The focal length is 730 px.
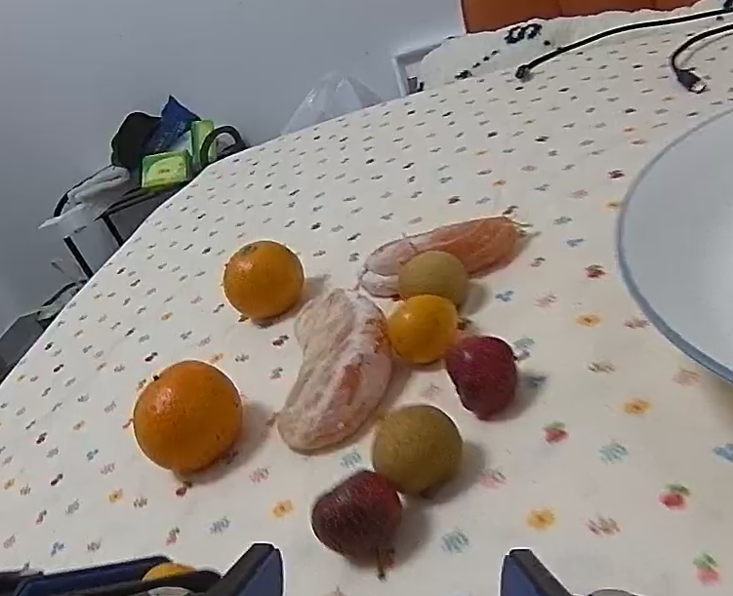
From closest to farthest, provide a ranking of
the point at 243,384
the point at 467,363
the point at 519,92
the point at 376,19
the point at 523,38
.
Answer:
1. the point at 467,363
2. the point at 243,384
3. the point at 519,92
4. the point at 523,38
5. the point at 376,19

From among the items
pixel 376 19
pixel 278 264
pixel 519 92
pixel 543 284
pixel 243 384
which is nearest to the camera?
pixel 543 284

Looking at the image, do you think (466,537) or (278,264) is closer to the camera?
(466,537)

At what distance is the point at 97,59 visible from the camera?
200.5cm

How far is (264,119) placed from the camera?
2001 mm

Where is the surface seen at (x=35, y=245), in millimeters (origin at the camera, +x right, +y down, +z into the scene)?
(-1219, -220, 2498)

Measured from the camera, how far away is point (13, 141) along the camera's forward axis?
2.249 m

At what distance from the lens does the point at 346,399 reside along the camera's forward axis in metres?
0.246

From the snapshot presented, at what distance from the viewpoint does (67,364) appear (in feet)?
1.358

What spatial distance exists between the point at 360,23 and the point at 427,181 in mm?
1503

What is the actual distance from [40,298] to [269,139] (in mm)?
1241

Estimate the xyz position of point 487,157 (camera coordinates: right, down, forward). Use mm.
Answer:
(69, -82, 411)

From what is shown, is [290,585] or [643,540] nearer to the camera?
[643,540]

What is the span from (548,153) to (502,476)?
0.764 ft

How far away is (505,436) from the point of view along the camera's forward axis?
21.8 centimetres

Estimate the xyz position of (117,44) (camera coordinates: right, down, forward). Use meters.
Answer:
(-0.725, -0.758, 1.964)

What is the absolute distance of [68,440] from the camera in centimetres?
33.5

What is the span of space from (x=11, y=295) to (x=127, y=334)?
2618 millimetres

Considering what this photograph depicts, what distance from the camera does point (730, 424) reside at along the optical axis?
0.183m

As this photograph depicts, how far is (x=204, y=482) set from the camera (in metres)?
0.261

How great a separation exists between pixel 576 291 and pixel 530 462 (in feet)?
0.282

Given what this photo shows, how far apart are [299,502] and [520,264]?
13.7 cm

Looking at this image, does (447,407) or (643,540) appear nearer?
(643,540)
